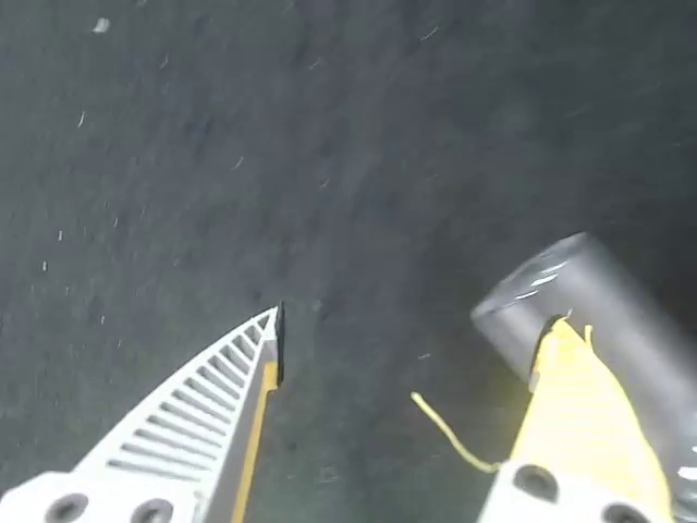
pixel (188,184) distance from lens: 21.2 cm
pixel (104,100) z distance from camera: 22.4 cm
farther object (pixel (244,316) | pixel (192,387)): pixel (244,316)
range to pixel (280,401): 19.9 cm
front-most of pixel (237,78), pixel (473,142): pixel (473,142)
